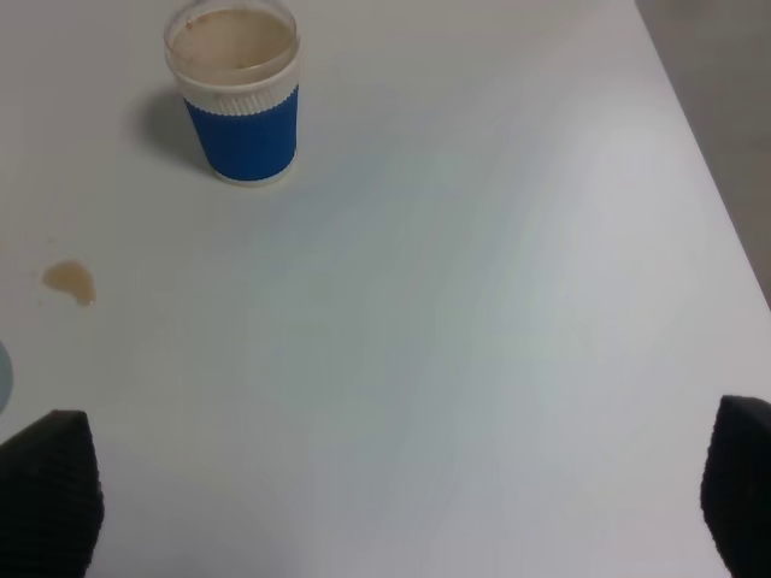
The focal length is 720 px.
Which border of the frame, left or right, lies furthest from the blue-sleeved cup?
right
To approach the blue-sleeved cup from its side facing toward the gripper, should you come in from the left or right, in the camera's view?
right
